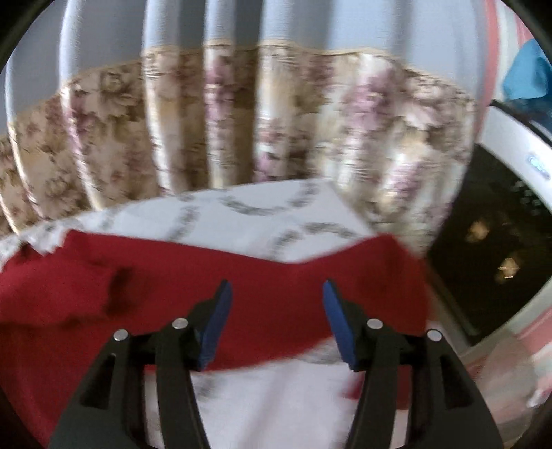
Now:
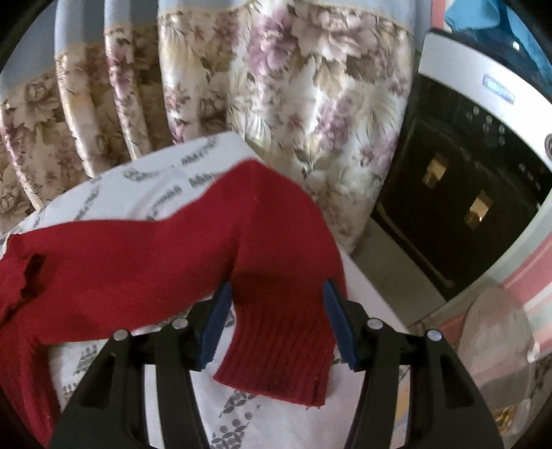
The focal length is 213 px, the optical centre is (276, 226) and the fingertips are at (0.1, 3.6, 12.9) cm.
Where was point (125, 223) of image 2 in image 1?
[245, 259]
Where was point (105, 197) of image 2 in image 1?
[207, 223]
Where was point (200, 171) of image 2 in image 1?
[311, 218]
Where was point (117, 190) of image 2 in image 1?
[221, 218]
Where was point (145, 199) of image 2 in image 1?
[260, 236]
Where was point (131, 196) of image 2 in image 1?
[242, 230]
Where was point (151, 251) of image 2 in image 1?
[280, 294]
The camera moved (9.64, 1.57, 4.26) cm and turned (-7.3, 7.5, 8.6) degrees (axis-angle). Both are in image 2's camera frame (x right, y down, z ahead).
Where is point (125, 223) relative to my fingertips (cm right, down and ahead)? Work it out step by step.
In image 1: (245, 259)
Lens distortion: too large to triangulate
Depth by eye ≈ 16.5 cm
Right of the camera ≈ -14.3 cm
Down from the camera ≈ -0.3 cm
Offset = (right, down, depth) - fingertips = (-14.3, -0.3, 16.5) - (0.1, 3.6, 12.9) = (-14.4, -3.9, 3.6) cm
If I closed now, would that point be between the fingertips? no
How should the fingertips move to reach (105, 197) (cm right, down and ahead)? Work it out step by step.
In image 1: (207, 223)
Lens distortion: too large to triangulate
Depth by eye ≈ 20.8 cm
Right of the camera ≈ -22.3 cm
Down from the camera ≈ -3.8 cm
Offset = (right, down, depth) - fingertips = (-22.3, -3.8, 20.8) - (0.1, 3.6, 12.9) = (-22.4, -7.4, 7.9) cm
If I closed now, would that point be between the fingertips? no
